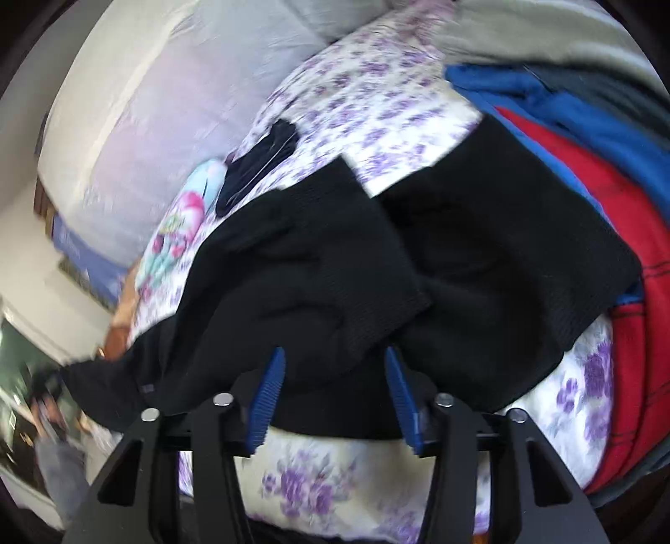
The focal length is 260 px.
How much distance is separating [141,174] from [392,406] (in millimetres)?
1250

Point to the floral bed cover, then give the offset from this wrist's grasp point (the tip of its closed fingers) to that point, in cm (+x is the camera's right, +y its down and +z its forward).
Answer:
(377, 88), offset (9.1, -47.9, 32.1)

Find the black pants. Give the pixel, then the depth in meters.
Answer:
(461,268), 0.116 meters

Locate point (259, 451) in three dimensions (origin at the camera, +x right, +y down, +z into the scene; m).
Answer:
(-0.050, 0.108, 0.136)

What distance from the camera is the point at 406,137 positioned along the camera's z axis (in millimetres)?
230

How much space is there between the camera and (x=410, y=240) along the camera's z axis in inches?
5.55

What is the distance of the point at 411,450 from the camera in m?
0.09

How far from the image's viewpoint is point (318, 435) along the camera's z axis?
4.76 inches

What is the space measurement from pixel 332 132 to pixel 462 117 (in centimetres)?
29.5

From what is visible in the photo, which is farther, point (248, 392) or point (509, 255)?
point (509, 255)

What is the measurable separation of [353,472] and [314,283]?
0.11 metres

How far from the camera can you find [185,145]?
30.61 inches

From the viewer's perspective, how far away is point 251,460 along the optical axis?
13.6 cm

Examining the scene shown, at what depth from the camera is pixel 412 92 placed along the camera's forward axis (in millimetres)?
316

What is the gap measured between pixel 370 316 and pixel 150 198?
4.087 feet

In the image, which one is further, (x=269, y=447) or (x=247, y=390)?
(x=269, y=447)

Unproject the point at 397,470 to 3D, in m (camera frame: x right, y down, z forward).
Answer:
(0.027, 0.081, 0.089)

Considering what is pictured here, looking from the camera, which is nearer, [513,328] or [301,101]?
[513,328]

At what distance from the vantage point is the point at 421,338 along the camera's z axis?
11.3 cm
